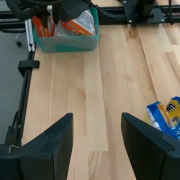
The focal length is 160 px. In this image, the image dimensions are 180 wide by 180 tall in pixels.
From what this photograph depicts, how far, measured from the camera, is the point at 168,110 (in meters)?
0.312

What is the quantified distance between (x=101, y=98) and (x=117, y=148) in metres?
0.128

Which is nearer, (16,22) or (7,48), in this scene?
(16,22)

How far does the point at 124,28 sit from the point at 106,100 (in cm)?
28.3

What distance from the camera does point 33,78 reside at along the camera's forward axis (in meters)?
0.449

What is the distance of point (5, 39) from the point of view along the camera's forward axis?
1730 millimetres

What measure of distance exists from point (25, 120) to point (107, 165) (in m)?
0.216

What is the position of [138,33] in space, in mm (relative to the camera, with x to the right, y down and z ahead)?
(160, -189, 546)

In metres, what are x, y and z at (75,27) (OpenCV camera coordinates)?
(-0.038, -0.165, 0.428)

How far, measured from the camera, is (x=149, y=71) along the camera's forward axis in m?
0.467

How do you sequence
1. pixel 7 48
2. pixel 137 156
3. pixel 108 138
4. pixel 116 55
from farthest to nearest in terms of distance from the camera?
pixel 7 48
pixel 116 55
pixel 108 138
pixel 137 156

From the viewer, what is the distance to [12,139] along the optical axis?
32.9 cm

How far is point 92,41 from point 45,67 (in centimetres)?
15.6

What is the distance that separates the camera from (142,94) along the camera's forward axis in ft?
1.409

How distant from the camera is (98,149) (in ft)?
1.173

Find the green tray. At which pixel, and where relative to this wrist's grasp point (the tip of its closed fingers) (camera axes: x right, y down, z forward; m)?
(67,44), offset (-0.071, -0.150, 0.357)

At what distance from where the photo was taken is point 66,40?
0.451m
